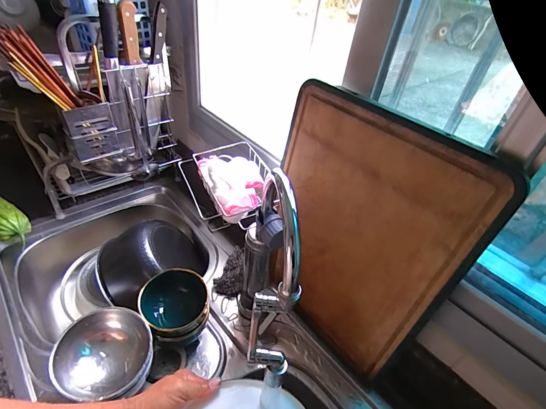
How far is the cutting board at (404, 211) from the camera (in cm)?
46.8
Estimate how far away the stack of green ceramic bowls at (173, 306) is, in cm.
52.6
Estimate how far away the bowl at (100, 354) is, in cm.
45.0
